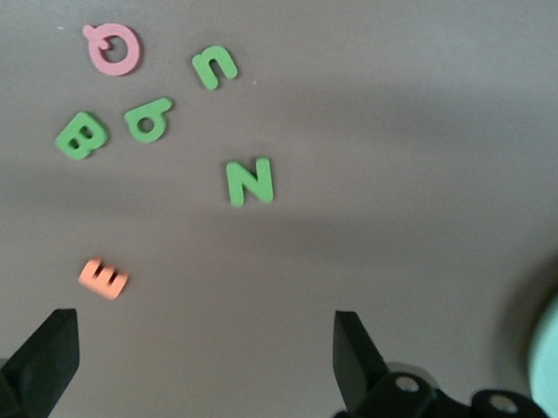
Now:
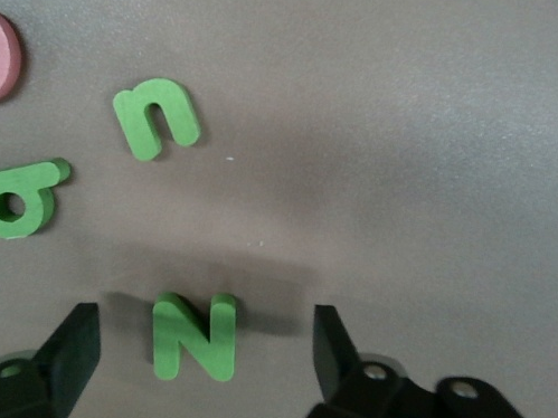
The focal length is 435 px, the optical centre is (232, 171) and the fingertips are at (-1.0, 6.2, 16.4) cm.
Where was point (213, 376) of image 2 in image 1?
[261, 198]
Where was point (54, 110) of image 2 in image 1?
[160, 71]
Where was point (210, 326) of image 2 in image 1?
[257, 172]
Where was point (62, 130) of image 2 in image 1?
[166, 80]
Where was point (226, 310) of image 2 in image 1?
[264, 162]
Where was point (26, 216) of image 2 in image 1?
[155, 128]
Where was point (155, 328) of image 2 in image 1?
[228, 178]
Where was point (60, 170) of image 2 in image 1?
[170, 101]
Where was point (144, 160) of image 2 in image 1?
[211, 89]
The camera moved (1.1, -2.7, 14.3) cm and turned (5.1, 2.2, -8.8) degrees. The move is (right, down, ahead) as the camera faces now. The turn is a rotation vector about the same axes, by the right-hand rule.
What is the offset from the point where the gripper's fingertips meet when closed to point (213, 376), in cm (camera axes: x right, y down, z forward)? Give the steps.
In image 1: (261, 198)
Lens distortion: small
Corrected for the turn = (261, 198) rotated by (-5.1, -2.2, 8.8) degrees = (237, 240)
Parallax in y = 240 - 376 = -136 px
Pixels from centre = 240 - 171 = 69 px
Depth = (focal length * move down - pixels from centre * move ahead) / parallax = (435 * (-2.7) - 69 * 14.3) / (-136) = (-1174.5 - 986.7) / (-136) = -2161.2 / (-136) = 15.9 cm
Right of the camera = (x - centre x) * depth / focal length = (213 - 232) * 15.9 / 435 = -0.7 cm
Down from the camera = (y - centre y) * depth / focal length = (376 - 171) * 15.9 / 435 = 7.5 cm
From the fingertips = (right, down, depth) - fingertips = (-0.7, 7.5, 15.9) - (-1.0, 6.2, 16.4) = (0.3, 1.3, -0.5) cm
If I closed now, would that point be between the fingertips? maybe
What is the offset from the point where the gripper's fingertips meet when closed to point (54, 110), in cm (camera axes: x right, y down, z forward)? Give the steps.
In image 1: (160, 71)
Lens distortion: small
Corrected for the turn = (160, 71) rotated by (-5.1, -2.2, 8.8) degrees = (157, 99)
Parallax in x = 157 - 54 = 103 px
Pixels from centre = 157 - 232 = -75 px
Depth = (focal length * move right - pixels from centre * move ahead) / parallax = (435 * 1.1 - (-75) * 14.3) / 103 = (478.5 - (-1072.5)) / 103 = 1551 / 103 = 15.1 cm
Right of the camera = (x - centre x) * depth / focal length = (54 - 232) * 15.1 / 435 = -6.2 cm
Down from the camera = (y - centre y) * depth / focal length = (110 - 171) * 15.1 / 435 = -2.1 cm
From the fingertips = (right, down, depth) - fingertips = (-6.2, -2.1, 15.1) - (-1.0, 6.2, 16.4) = (-5.2, -8.3, -1.3) cm
If I closed now, would that point be between the fingertips? no
